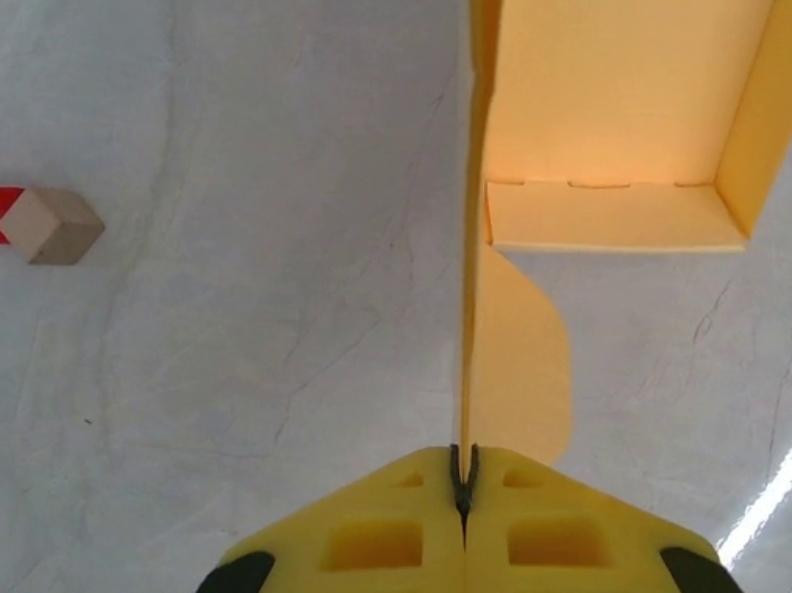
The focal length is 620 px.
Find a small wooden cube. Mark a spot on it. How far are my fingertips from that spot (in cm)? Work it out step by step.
Where the fingertips would meet: pixel (465, 483), depth ~ 9.3 cm
Small wooden cube: pixel (50, 225), depth ~ 31.2 cm
Ahead = object depth - fingertip depth = 31.2 - 9.3 = 21.9 cm
Right of the fingertips ~ -21.1 cm
Down from the fingertips ~ -4.9 cm
Total distance = sqrt(ahead**2 + right**2 + down**2) = sqrt(21.9**2 + (-21.1)**2 + (-4.9)**2) = 30.8 cm
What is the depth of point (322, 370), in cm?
31.0
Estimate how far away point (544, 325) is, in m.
0.29
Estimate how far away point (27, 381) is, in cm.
34.8
